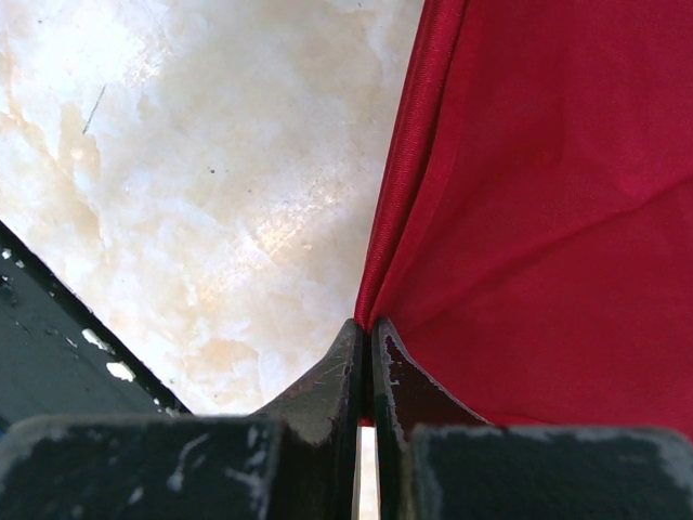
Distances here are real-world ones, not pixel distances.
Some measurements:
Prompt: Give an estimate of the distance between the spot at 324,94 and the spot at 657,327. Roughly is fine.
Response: 159 mm

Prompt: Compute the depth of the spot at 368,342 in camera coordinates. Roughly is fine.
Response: 121 mm

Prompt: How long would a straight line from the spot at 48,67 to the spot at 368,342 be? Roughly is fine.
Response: 161 mm

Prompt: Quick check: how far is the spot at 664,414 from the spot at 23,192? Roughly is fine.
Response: 273 mm

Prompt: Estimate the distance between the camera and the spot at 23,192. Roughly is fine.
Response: 192 mm

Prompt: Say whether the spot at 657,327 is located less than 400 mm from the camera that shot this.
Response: Yes

